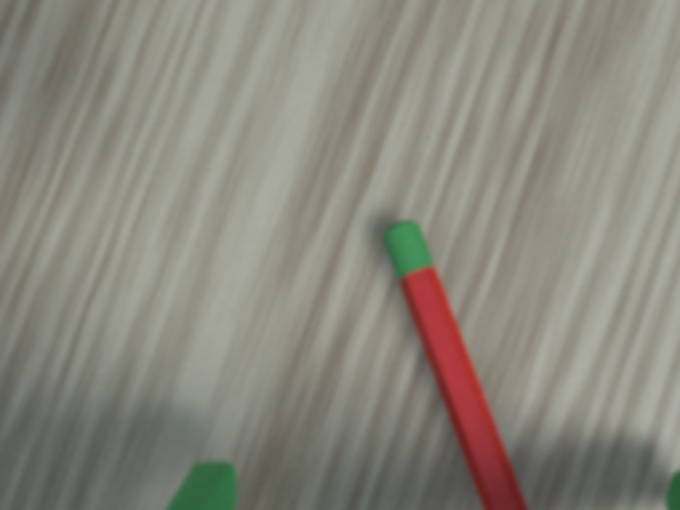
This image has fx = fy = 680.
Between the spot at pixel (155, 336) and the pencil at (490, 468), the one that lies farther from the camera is the spot at pixel (155, 336).
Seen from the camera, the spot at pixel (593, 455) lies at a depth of 5 inches.
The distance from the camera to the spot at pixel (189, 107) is 6 inches.
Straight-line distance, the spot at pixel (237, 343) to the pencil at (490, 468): 2 inches.
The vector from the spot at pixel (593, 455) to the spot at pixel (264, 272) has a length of 3 inches.
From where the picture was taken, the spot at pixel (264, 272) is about 5 inches away.
